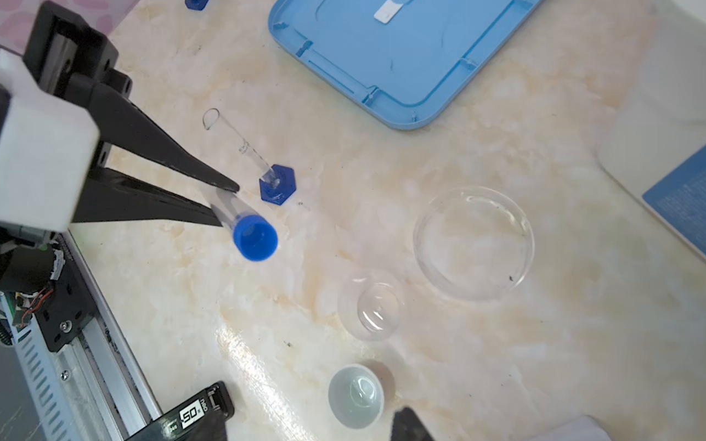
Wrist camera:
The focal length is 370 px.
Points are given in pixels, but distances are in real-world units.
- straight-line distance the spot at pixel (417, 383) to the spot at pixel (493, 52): 284 mm
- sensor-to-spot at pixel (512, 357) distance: 301 mm
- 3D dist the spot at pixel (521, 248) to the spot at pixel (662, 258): 90 mm
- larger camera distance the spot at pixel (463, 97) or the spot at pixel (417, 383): the spot at pixel (463, 97)
